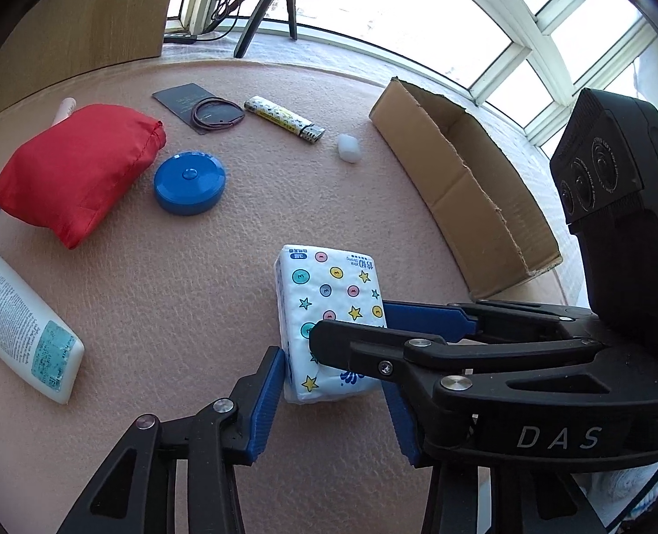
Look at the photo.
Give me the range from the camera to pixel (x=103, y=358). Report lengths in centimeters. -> about 10.6 cm
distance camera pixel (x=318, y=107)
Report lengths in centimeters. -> about 29.3 cm
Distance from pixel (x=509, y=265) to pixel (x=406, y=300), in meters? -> about 0.106 m
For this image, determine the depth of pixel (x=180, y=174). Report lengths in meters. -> about 0.162 m
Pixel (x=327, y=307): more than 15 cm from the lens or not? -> no
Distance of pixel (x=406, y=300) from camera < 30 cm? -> yes
